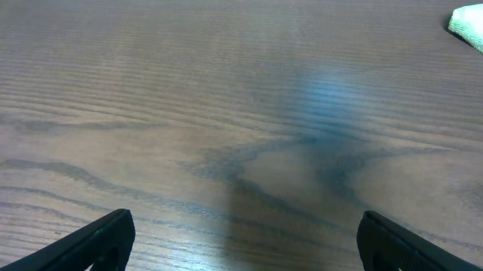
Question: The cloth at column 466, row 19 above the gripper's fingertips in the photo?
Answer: Yes.

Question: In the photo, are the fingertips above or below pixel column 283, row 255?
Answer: In the photo, the fingertips are above pixel column 283, row 255.

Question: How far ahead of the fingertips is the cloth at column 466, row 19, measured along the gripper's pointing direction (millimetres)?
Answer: I'd say 195 millimetres.

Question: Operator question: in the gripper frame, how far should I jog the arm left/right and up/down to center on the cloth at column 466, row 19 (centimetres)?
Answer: It's 21.9 centimetres to the right and 7.0 centimetres up in the gripper's frame.

